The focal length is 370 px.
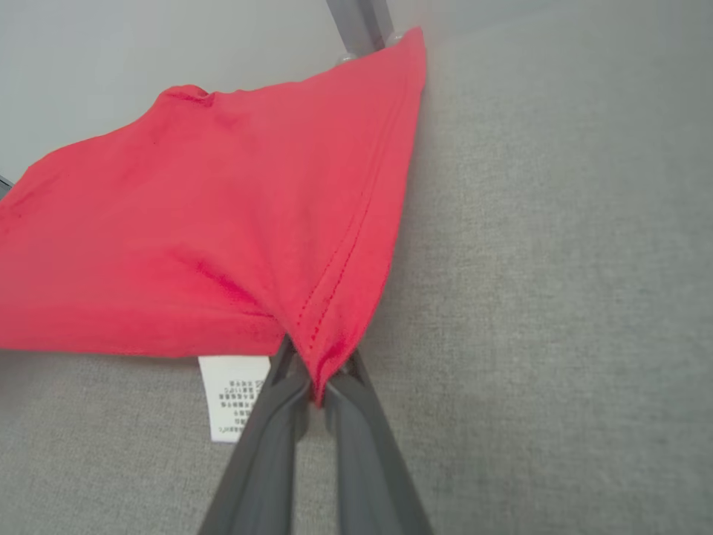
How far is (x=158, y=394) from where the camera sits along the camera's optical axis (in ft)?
0.621

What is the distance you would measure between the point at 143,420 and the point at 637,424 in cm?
21.5

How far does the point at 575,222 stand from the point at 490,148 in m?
0.065

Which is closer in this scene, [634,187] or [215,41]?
[634,187]

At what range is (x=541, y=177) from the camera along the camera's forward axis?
0.181 m

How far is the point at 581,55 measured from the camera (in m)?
0.221

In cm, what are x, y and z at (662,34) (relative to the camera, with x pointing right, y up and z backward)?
(15.7, 12.0, -20.8)

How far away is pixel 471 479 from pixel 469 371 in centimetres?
3.6

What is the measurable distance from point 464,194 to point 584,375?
0.099 metres

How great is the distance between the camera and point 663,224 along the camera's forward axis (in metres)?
0.146

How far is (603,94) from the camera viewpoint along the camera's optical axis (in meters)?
0.198

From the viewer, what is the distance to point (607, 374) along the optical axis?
123 mm

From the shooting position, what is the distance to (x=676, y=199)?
15.1 centimetres

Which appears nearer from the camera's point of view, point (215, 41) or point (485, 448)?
point (485, 448)

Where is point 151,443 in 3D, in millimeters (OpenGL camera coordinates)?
(-106, -91, -173)

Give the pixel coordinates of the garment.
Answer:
(194, 244)

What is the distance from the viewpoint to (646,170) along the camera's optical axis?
16.3 cm

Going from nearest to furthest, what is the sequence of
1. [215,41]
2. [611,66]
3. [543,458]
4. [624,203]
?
[543,458] → [624,203] → [611,66] → [215,41]
